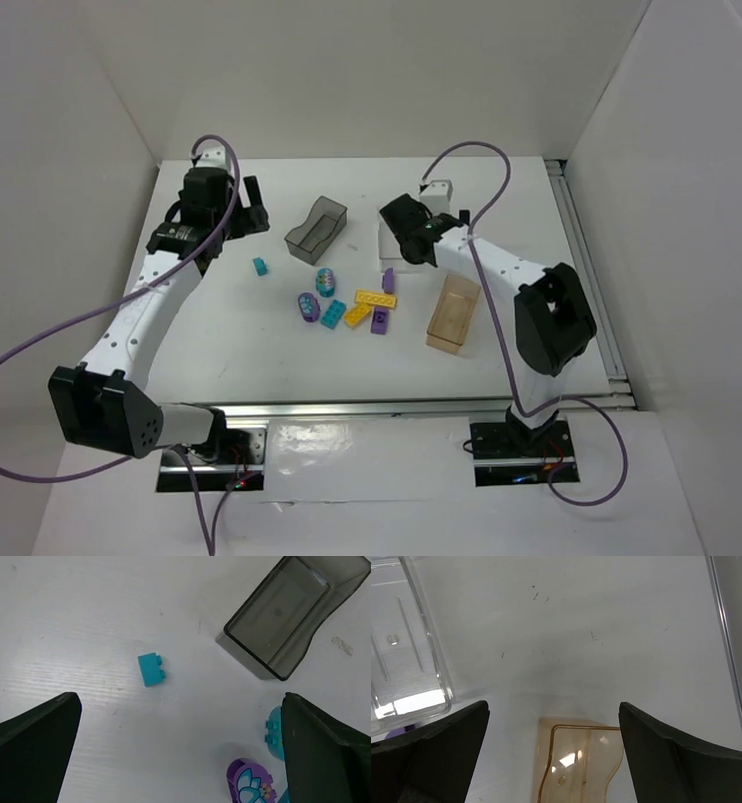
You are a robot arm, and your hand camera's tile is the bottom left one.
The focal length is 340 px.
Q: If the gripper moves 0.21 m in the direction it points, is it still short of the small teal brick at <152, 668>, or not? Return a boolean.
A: False
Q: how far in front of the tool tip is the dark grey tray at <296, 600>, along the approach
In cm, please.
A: 23.6
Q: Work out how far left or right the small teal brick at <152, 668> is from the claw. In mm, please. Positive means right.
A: -28
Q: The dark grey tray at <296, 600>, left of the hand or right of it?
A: right
